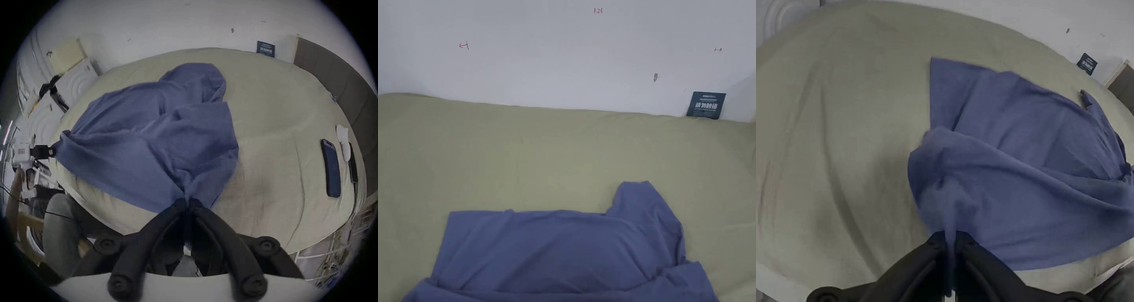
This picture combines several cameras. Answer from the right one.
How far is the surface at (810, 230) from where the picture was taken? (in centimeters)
around 12.0 centimeters
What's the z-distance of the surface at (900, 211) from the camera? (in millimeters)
around 154 millimeters
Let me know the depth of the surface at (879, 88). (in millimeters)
around 233 millimeters
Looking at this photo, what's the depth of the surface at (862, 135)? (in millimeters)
around 187 millimeters
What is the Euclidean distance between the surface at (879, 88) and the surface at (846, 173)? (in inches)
around 5.4 inches
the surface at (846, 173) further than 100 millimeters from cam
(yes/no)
yes
